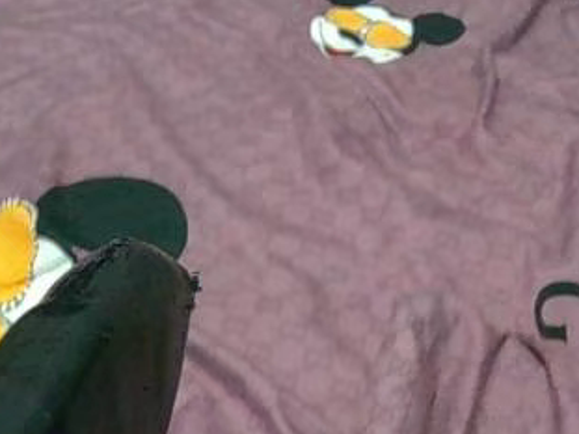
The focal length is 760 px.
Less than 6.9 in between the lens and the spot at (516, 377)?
No

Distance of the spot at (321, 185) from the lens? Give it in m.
0.524 m

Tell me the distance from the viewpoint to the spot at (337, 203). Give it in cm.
51.2 cm

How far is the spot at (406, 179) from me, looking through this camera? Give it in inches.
20.6 in

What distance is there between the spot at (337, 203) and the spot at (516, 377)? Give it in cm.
20.7 cm

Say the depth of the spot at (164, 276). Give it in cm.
9.3 cm

